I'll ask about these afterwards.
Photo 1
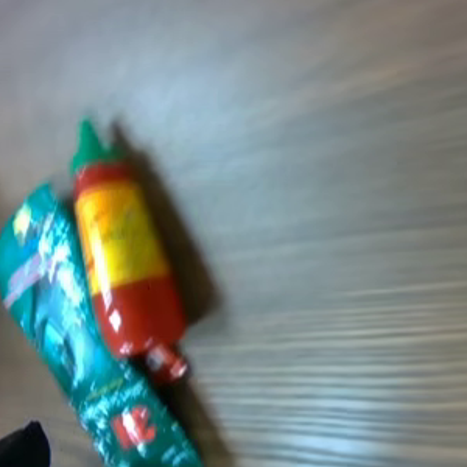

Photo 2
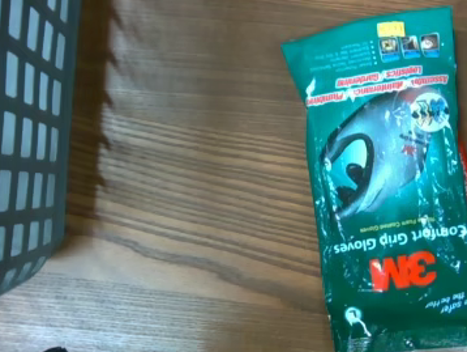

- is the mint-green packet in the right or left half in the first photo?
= left
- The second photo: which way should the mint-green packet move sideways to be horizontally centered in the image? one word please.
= left
